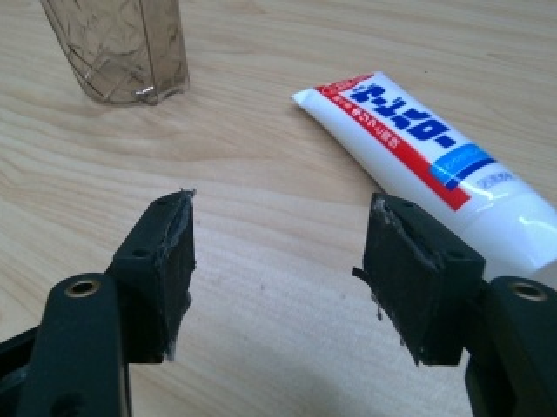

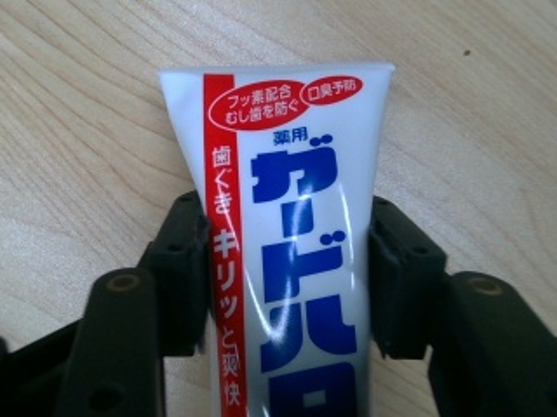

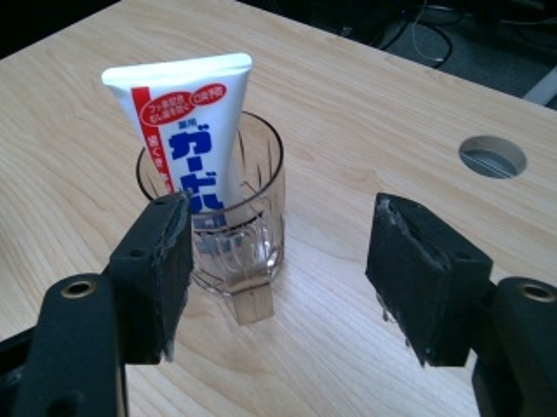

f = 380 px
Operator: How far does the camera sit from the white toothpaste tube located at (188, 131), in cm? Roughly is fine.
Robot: 16 cm.
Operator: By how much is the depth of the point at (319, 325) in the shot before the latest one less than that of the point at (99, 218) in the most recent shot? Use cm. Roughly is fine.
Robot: 22 cm.
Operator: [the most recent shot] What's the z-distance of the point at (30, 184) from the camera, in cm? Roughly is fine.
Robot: 33 cm.
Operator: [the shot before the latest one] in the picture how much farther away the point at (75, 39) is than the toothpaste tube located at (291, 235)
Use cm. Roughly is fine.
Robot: 3 cm.
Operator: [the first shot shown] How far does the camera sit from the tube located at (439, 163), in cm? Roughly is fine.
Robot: 16 cm.
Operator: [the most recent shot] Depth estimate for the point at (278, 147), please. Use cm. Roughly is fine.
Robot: 19 cm.
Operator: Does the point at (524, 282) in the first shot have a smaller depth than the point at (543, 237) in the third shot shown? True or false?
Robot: True.
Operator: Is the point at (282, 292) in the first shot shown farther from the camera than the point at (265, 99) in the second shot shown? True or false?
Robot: True.
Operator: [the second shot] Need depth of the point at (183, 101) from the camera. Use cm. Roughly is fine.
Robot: 8 cm.
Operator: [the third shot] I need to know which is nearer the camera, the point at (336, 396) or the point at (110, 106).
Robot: The point at (336, 396).
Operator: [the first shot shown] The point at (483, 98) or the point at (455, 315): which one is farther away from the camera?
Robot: The point at (483, 98).
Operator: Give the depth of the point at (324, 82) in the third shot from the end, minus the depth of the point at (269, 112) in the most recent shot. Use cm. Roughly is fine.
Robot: -12 cm.
